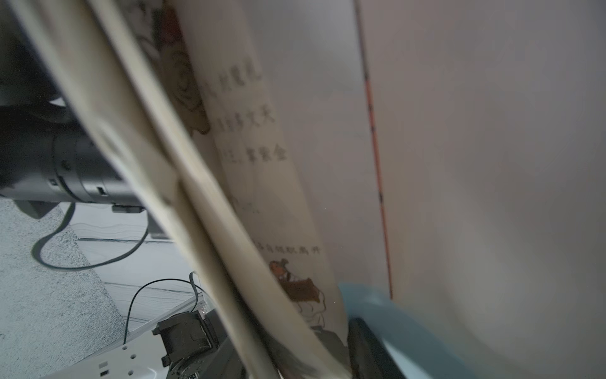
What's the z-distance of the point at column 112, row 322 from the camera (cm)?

~55.4 cm.

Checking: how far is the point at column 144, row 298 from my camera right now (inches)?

~23.2 in.

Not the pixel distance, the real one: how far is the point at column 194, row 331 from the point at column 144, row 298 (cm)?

~35.3 cm.

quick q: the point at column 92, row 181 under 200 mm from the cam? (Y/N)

Y.

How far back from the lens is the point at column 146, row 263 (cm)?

~56.1 cm.

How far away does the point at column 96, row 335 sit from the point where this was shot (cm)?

~53.7 cm.

